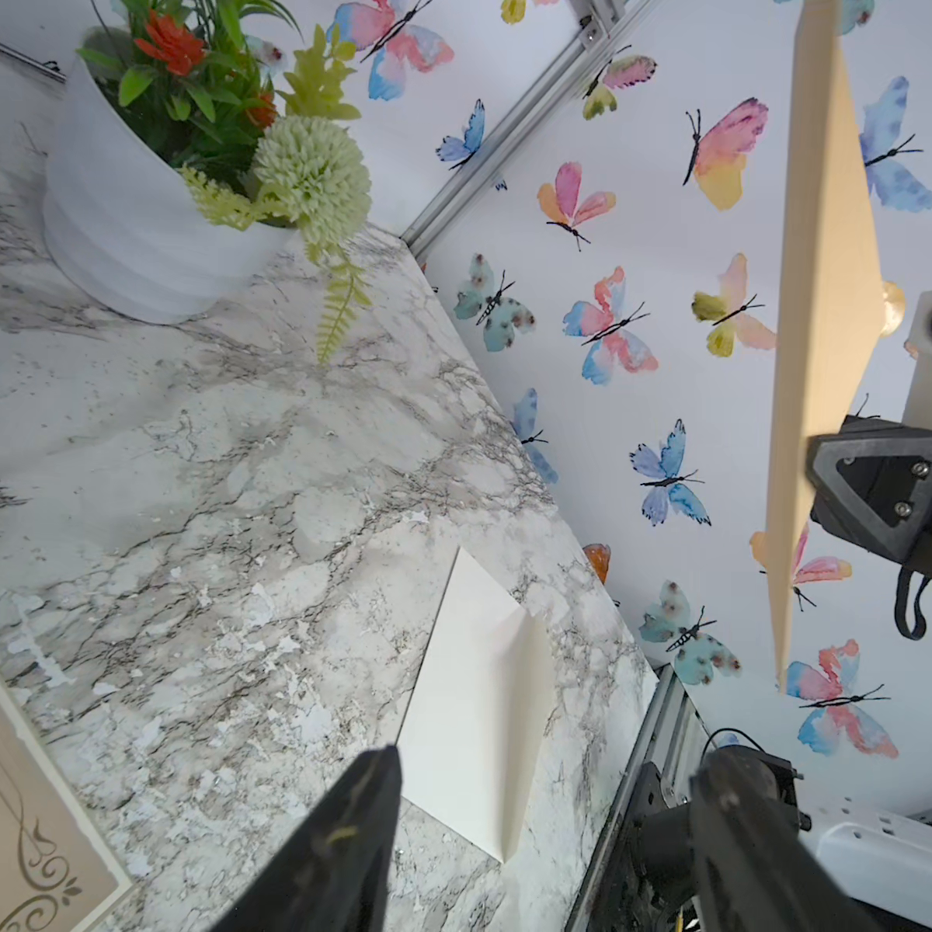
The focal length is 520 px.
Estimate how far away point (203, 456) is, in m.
0.34
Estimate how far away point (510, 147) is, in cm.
77.1
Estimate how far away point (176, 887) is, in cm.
22.7
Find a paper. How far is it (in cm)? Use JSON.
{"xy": [482, 693], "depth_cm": 44.1}
